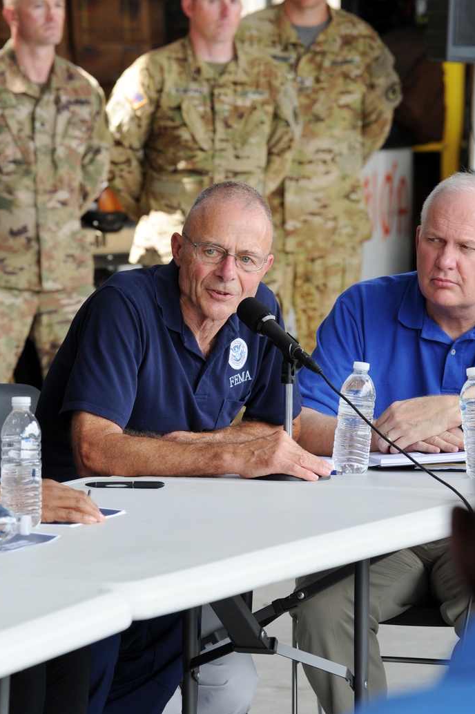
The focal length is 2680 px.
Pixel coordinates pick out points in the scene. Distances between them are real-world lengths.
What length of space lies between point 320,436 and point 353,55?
556 cm

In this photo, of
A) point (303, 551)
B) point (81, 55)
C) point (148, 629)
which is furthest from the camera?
point (81, 55)

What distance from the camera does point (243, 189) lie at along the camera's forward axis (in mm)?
5650

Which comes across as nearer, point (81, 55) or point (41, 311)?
point (41, 311)

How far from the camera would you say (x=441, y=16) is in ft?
34.8

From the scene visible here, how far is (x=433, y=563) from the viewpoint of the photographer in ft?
18.1

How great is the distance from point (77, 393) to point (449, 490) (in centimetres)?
82

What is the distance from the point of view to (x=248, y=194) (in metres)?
5.65

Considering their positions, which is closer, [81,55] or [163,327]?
[163,327]

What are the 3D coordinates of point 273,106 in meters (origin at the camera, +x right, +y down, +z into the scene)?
(0.14, -1.00, 10.65)

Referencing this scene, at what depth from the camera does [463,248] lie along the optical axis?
5.96m

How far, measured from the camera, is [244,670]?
515cm

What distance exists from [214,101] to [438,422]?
5033 millimetres

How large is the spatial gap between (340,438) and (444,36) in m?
5.26

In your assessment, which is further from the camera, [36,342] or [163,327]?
[36,342]

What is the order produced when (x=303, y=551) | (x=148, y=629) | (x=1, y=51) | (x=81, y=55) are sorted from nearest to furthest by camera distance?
(x=303, y=551) → (x=148, y=629) → (x=1, y=51) → (x=81, y=55)

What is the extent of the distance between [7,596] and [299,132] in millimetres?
7608

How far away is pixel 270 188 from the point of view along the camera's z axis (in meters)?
10.9

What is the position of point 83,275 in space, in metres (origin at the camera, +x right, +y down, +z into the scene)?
(-0.59, -0.31, 10.26)

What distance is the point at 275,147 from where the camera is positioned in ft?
35.6

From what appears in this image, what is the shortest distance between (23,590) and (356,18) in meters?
8.03

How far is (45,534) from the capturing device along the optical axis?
4.13 meters

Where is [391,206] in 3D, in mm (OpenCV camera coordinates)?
(829, -811, 14399)
